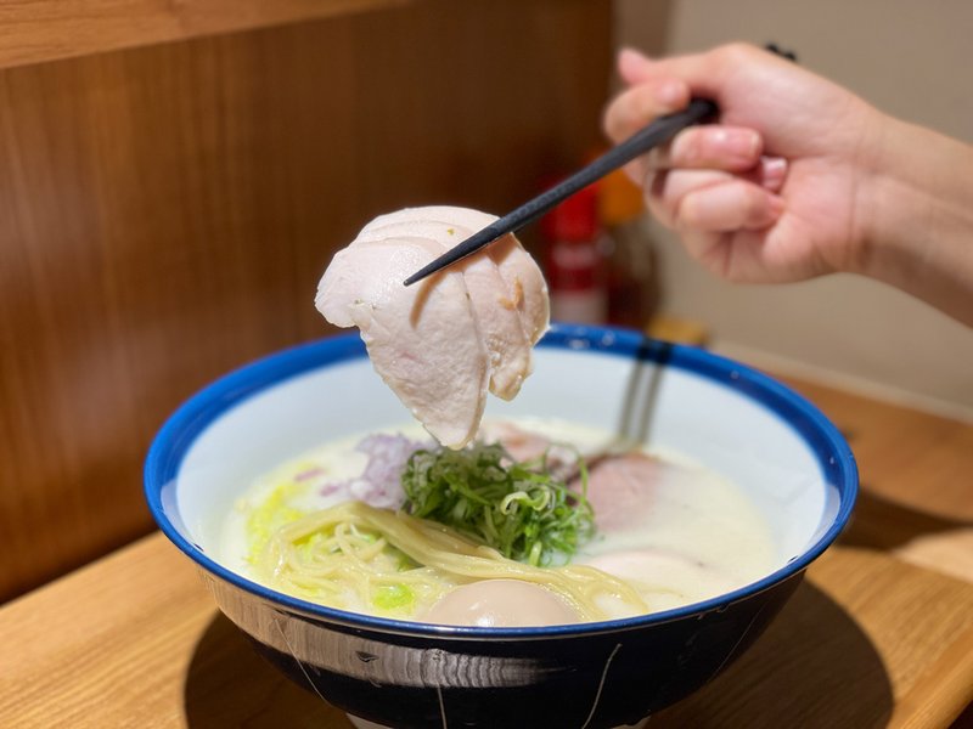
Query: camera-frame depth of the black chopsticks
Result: 51.7 cm
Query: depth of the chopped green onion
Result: 51.2 cm
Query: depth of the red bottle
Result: 76.3 cm
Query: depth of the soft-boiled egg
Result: 45.6 cm
